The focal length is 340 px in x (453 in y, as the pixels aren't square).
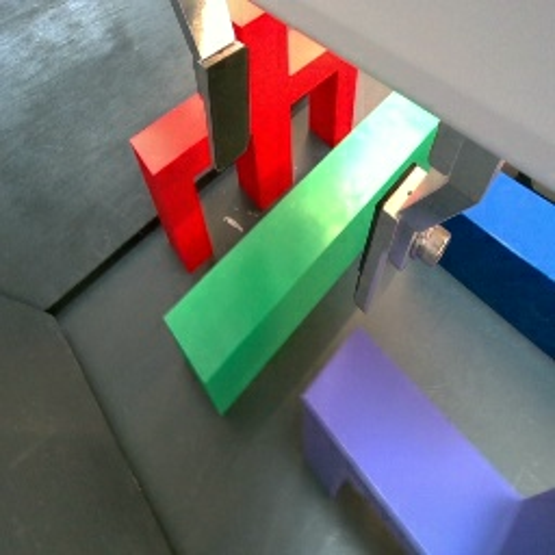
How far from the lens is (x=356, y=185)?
0.20 metres

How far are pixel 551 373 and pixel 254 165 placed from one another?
0.630 ft

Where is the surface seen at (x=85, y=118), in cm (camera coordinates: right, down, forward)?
(-12.3, -8.1, 22.3)

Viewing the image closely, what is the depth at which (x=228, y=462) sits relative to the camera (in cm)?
17.5

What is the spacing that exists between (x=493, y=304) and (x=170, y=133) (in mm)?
201

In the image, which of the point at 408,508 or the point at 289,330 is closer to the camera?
the point at 408,508

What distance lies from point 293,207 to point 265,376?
0.07 meters

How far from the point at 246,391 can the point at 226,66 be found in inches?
4.93

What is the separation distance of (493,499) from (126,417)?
0.566 ft

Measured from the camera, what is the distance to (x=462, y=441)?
0.354 ft

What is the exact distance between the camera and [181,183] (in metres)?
0.19

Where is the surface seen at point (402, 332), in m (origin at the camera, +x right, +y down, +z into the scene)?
(0.077, 0.023, 0.198)

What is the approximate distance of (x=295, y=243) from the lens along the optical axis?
18.6 centimetres

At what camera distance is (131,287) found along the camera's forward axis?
228 mm

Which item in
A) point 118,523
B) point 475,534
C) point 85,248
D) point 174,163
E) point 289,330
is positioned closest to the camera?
point 475,534

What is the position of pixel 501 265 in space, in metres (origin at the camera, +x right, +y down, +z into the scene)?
(0.125, -0.006, 0.181)

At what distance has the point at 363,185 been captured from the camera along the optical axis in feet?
0.66

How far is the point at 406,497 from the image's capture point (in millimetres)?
102

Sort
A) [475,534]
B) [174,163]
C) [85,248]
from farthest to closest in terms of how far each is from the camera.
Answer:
[85,248]
[174,163]
[475,534]

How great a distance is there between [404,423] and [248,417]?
3.71 inches

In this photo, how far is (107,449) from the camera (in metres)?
0.17

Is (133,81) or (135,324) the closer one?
(135,324)

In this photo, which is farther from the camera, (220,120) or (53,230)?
(53,230)
